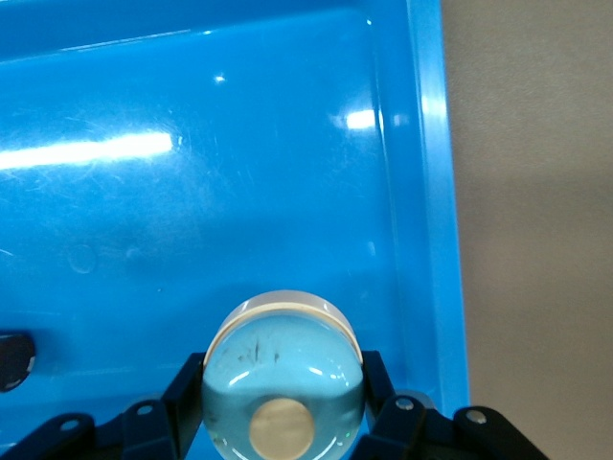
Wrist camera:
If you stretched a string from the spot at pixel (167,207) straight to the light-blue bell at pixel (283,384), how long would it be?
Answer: 125 mm
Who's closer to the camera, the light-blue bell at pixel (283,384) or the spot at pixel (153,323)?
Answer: the light-blue bell at pixel (283,384)
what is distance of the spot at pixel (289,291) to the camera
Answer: 151 mm
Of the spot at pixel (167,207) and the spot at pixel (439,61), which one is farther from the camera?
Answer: the spot at pixel (167,207)
